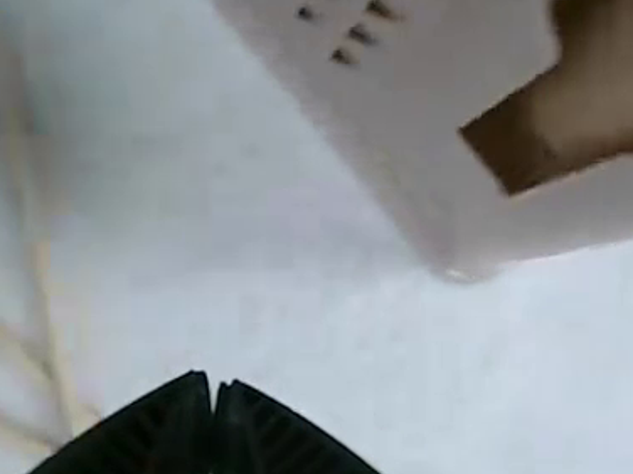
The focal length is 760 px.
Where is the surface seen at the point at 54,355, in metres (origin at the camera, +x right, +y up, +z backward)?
(-0.078, -0.035, -0.219)

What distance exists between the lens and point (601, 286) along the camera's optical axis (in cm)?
27.1

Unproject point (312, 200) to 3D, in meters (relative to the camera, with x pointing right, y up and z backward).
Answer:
(-0.001, 0.012, -0.250)

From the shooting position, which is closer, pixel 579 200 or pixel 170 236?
pixel 579 200

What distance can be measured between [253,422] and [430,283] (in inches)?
5.67

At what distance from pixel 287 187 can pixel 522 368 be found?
100 millimetres

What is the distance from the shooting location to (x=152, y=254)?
0.763 ft

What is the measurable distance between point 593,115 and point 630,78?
15 millimetres

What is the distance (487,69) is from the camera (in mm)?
182

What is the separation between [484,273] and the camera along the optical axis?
257 millimetres

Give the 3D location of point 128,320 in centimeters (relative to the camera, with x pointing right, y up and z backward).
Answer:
(-5.7, -2.5, -22.7)

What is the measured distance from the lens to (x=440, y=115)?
0.208m

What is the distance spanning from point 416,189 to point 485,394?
0.072 metres

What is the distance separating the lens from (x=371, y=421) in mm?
241

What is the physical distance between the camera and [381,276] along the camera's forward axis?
0.825ft

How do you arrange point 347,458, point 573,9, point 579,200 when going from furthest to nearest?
point 579,200 > point 573,9 > point 347,458

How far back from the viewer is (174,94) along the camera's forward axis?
24.5cm

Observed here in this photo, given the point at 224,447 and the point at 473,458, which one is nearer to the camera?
the point at 224,447

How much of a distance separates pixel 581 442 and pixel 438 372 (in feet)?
0.181

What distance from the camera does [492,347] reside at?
257 mm

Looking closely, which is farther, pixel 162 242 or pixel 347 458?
pixel 162 242

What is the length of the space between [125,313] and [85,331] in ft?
0.043

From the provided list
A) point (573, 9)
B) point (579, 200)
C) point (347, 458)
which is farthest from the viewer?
point (579, 200)
